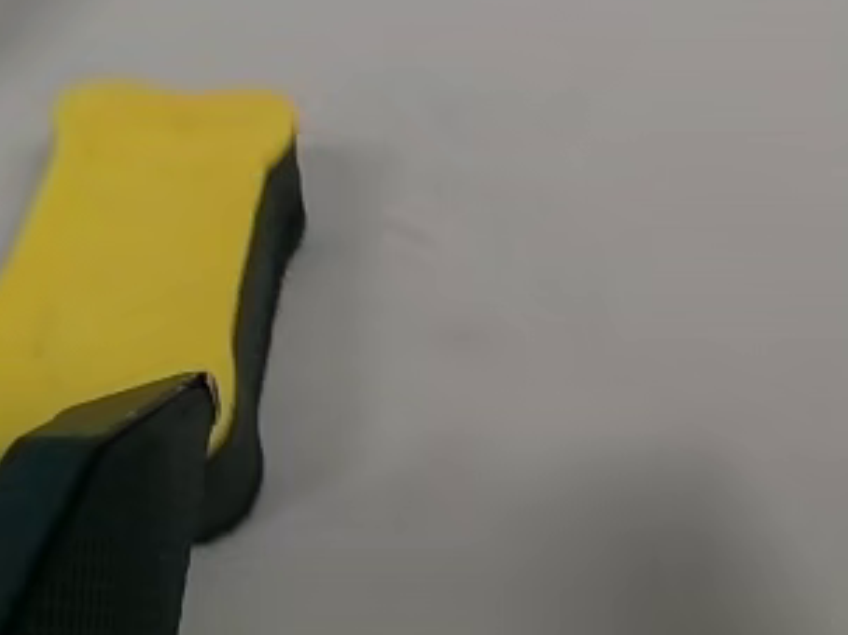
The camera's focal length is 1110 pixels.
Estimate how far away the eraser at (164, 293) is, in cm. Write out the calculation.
True size: about 3.4 cm
Endpoints: (0, 265), (273, 313)
Apparent size = sqrt((273 - 0)^2 + (313 - 265)^2) = 277 px
Distance = focal length * true size / apparent size = 1110 * 3.4 / 277 = 13.6 cm
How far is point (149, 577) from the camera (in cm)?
8.4
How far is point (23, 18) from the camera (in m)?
0.187
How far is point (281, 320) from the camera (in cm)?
15.1
